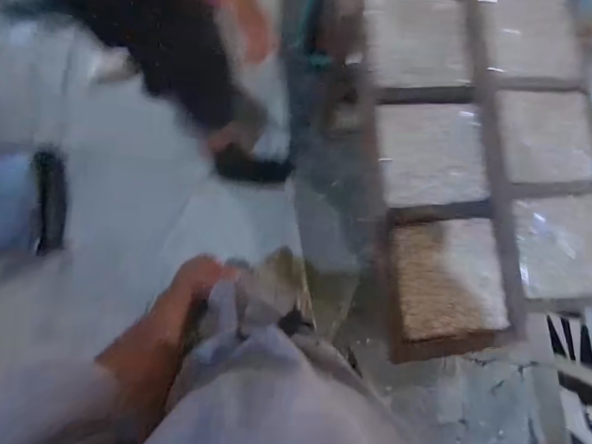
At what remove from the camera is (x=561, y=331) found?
39.61 inches

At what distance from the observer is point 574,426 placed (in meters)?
1.00

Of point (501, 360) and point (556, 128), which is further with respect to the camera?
point (501, 360)

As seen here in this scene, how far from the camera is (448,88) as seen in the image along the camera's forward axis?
2.172 feet

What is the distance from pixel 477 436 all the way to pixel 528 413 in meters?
0.20

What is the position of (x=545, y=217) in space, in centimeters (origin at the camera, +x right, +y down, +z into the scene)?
(43.4, -0.8, 64.0)

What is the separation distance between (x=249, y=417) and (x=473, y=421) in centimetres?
135.2

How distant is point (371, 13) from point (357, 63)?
0.09 metres

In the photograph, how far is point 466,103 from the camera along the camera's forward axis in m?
0.65

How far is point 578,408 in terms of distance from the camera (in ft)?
3.22

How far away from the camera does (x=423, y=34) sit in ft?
2.12

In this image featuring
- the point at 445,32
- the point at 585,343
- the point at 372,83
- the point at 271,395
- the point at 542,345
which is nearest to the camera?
the point at 271,395

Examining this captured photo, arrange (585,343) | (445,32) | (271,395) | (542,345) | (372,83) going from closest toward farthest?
1. (271,395)
2. (445,32)
3. (372,83)
4. (585,343)
5. (542,345)

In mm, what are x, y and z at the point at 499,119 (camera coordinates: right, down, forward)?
(358, -179, 644)

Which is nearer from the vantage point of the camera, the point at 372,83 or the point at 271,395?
the point at 271,395

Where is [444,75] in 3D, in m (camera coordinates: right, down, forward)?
(0.263, -0.258, 0.656)

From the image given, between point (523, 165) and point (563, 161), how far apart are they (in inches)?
2.86

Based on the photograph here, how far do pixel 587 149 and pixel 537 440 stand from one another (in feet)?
3.73

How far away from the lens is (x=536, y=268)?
2.060ft

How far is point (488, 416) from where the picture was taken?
1.31 meters

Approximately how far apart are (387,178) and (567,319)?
731 mm

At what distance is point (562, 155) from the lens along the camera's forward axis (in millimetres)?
628

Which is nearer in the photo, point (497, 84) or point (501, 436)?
point (497, 84)
